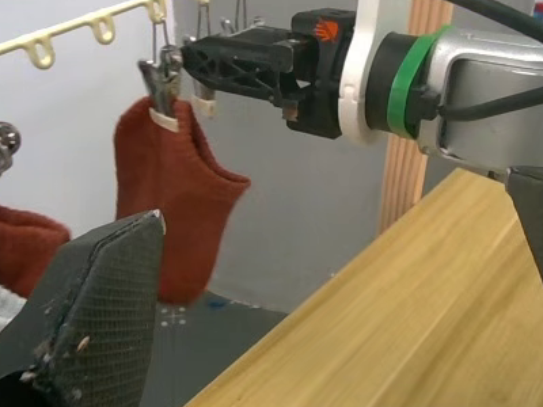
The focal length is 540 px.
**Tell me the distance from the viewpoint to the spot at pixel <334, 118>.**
253 millimetres

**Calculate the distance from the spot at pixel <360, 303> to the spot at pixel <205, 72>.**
249 millimetres

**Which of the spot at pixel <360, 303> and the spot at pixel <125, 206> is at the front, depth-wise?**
the spot at pixel <125, 206>

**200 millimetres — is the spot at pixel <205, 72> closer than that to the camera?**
no

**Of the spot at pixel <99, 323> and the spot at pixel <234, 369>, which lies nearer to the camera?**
the spot at pixel <99, 323>

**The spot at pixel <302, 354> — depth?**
402 millimetres

